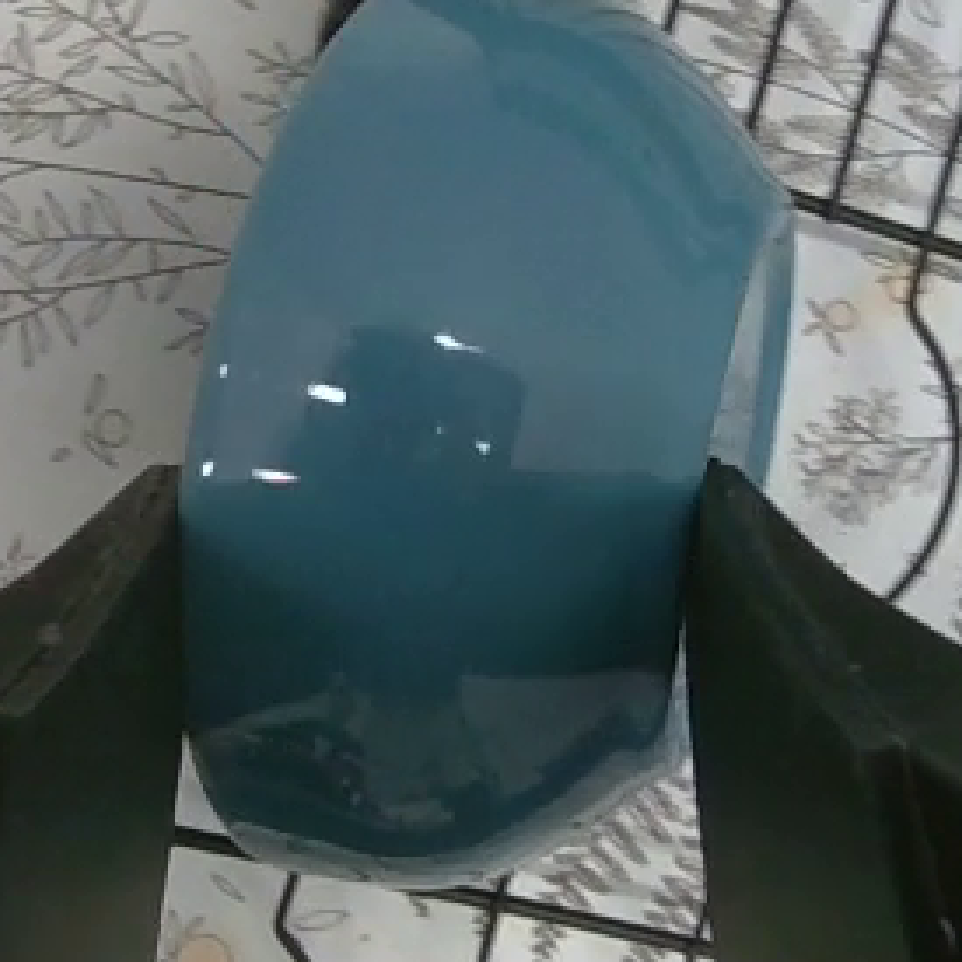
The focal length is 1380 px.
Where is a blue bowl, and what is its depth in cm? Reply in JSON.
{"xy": [505, 316], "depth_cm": 12.5}
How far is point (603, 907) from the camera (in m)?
0.254
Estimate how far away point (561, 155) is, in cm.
13.2
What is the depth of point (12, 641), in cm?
9.5
